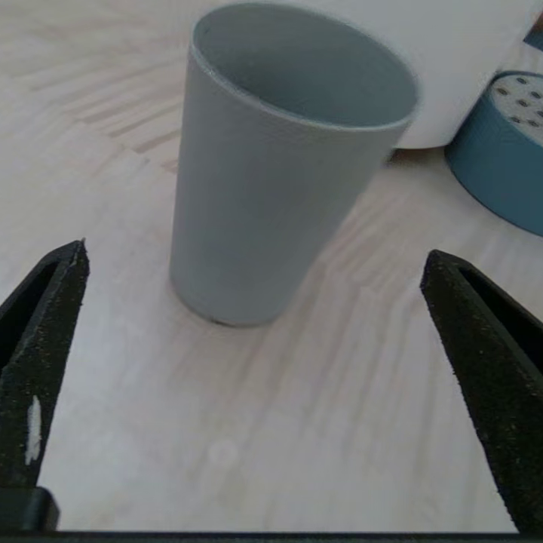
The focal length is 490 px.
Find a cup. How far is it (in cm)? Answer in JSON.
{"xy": [299, 89], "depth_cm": 21.0}
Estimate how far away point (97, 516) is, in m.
0.175
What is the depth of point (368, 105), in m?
0.193
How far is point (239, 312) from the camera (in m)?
0.231
